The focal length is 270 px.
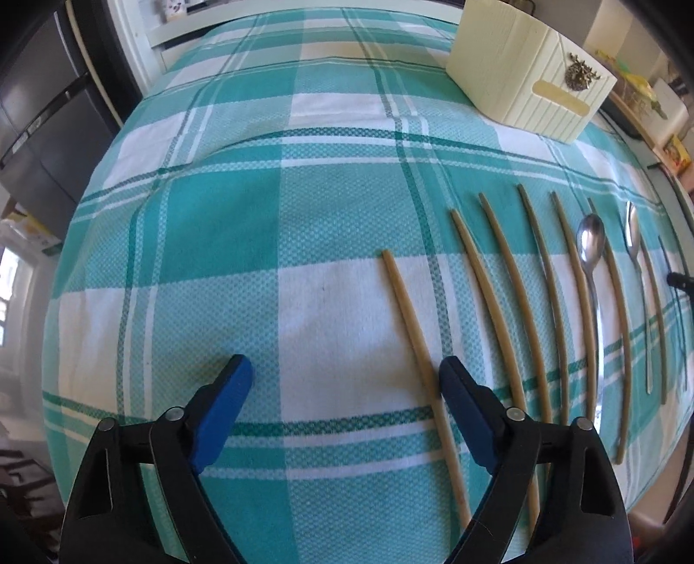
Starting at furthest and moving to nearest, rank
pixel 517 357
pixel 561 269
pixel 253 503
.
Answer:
pixel 561 269, pixel 517 357, pixel 253 503

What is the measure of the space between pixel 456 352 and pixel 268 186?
13.8 centimetres

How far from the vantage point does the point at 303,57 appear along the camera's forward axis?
0.222 meters

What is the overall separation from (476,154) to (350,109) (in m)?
0.104

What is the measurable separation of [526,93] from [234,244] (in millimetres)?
272

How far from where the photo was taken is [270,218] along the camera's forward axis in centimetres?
14.0

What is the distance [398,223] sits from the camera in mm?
142

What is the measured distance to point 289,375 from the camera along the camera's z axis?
0.371 ft

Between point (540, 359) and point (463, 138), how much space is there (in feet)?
0.557

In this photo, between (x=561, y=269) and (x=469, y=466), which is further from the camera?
(x=561, y=269)

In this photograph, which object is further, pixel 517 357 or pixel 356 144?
pixel 356 144

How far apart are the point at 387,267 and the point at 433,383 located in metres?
0.061

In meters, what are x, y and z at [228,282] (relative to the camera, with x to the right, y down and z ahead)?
(-0.059, -0.002, 0.127)

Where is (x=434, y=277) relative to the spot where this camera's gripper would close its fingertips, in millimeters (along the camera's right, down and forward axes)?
(46, -40, 2)

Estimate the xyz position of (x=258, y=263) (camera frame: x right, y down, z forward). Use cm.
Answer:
(-4.4, -1.2, 13.1)

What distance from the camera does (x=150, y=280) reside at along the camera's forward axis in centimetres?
12.4

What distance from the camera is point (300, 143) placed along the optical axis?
0.526ft

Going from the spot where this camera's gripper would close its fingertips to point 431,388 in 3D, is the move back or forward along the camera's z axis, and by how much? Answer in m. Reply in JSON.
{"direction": "back", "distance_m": 0.018}

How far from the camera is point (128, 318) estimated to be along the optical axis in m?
0.115

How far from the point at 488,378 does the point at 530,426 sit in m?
0.057

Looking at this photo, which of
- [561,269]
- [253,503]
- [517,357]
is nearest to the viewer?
[253,503]

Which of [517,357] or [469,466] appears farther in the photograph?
[517,357]

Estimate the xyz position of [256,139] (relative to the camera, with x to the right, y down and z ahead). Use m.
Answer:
(-0.061, -0.102, 0.158)

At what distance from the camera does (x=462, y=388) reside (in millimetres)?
88

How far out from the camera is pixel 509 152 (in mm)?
176

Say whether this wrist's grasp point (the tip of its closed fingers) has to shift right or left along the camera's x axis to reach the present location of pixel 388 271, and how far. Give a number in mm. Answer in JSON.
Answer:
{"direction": "right", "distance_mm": 22}

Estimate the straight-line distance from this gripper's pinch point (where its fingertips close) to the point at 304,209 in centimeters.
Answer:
8.1
